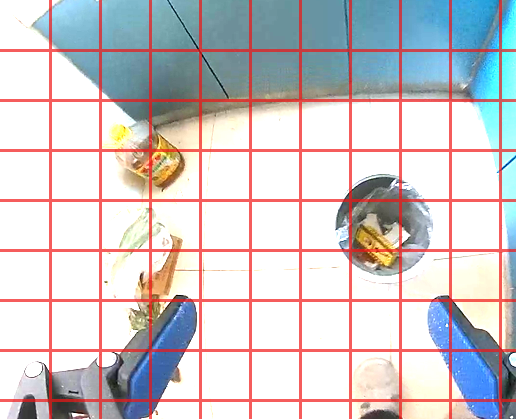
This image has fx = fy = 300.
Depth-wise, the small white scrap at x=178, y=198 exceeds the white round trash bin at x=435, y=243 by 528 millimetres.
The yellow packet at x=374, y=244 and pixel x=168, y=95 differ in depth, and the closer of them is the yellow packet at x=374, y=244.
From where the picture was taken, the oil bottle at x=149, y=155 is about 903 millimetres away.
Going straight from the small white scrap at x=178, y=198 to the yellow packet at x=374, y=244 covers 692 millimetres.
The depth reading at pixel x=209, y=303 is 907 millimetres.
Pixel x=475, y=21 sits 469 millimetres from the camera.
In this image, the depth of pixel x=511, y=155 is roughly 530 millimetres.
